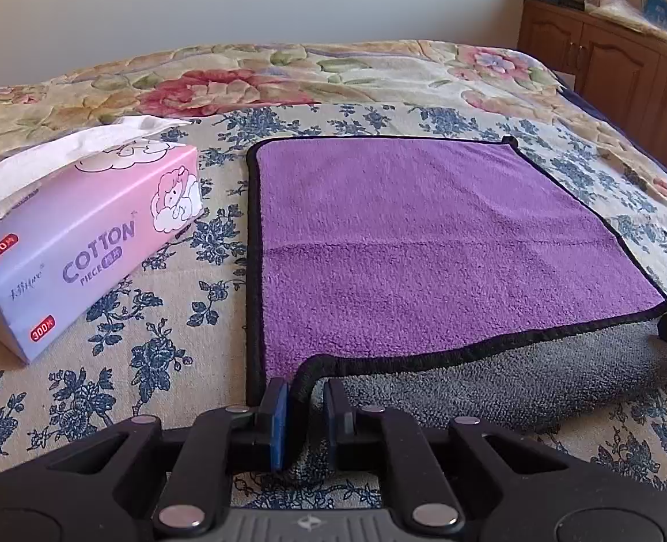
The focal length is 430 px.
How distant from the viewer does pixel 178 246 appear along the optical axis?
0.25m

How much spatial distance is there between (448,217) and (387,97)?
383mm

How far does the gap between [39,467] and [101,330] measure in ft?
0.48

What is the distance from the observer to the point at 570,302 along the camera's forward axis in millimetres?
229

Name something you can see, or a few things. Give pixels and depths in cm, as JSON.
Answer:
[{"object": "purple towel", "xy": [428, 242], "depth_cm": 26.4}, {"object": "pink tissue pack", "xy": [76, 242], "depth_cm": 18.0}]

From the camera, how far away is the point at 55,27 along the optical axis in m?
1.12

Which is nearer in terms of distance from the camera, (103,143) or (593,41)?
(103,143)

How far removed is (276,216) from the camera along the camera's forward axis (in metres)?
0.28

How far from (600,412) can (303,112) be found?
0.41 m

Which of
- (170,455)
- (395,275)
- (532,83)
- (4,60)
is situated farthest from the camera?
(4,60)

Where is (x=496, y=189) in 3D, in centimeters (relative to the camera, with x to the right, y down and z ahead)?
(13.8, -7.0, 34.1)

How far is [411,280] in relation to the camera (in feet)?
0.77

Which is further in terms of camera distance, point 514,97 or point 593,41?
point 593,41

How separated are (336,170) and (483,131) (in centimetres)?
24.3

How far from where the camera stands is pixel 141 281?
22.4 cm

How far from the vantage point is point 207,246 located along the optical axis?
0.832 ft

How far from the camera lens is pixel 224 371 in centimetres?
18.1

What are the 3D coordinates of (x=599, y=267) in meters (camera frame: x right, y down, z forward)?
(0.189, -0.005, 0.263)
